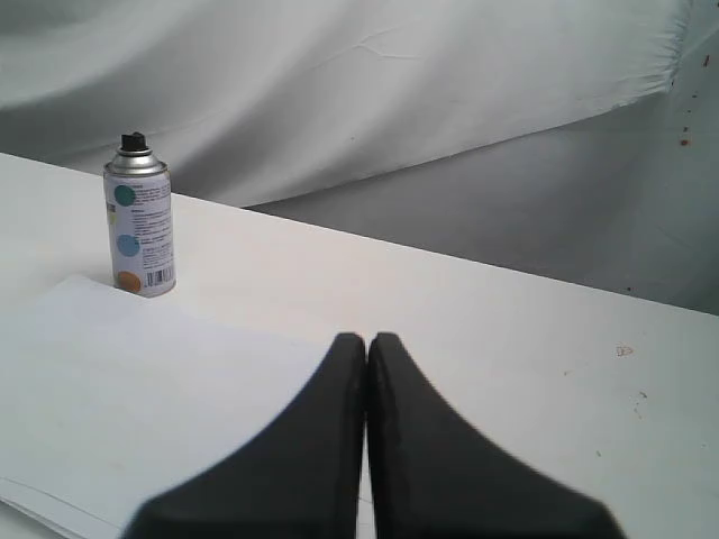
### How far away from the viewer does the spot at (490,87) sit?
87.0 centimetres

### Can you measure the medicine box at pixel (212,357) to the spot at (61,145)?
This image doesn't seem to have a medicine box in it.

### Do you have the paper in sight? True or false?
true

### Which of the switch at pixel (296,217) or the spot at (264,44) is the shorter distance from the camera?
There isn't a switch in this view.

